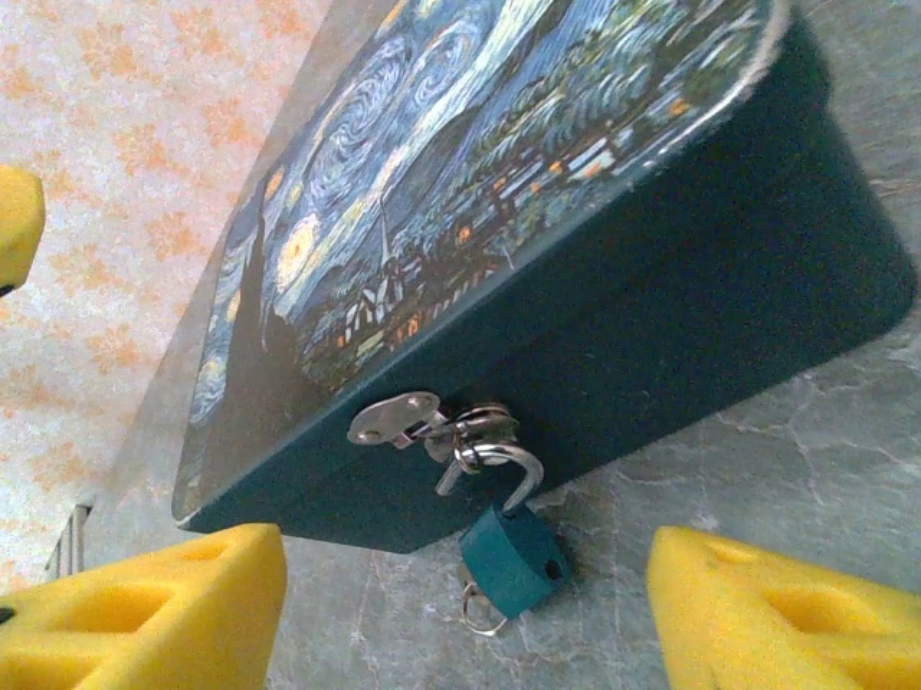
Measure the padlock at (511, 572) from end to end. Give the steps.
True size: about 2.3 cm
Edges: (477, 521), (533, 605)
Size in pixels = sqrt((533 - 477)^2 + (605 - 521)^2) = 101 px
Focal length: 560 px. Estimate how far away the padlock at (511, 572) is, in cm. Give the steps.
Distance from the camera = focal length * true size / size in pixels = 560 * 2.3 / 101 = 12.8 cm
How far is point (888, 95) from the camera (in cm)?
12.6
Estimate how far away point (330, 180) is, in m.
0.15
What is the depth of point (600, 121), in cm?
7.8
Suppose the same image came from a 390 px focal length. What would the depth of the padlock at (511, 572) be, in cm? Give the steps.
Distance from the camera = focal length * true size / size in pixels = 390 * 2.3 / 101 = 8.9 cm
